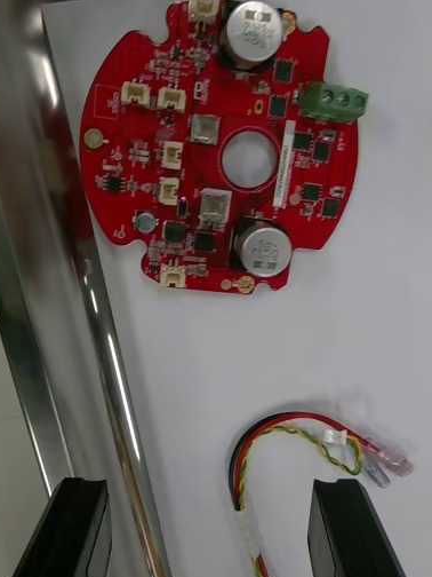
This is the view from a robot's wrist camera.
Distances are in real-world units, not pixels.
The distance separating point (33,158) and point (149,409) is roughly 10.2 cm.
Looking through the camera, point (266,250) is about 13.9 cm away.
The range from the camera to point (388,410) is 17.6 cm.
The depth of point (149,409) is 17.9 cm.
The distance of point (388,410) from point (71,423) is about 11.8 cm.
Point (71,423) lies at roughly 15.4 cm from the camera.
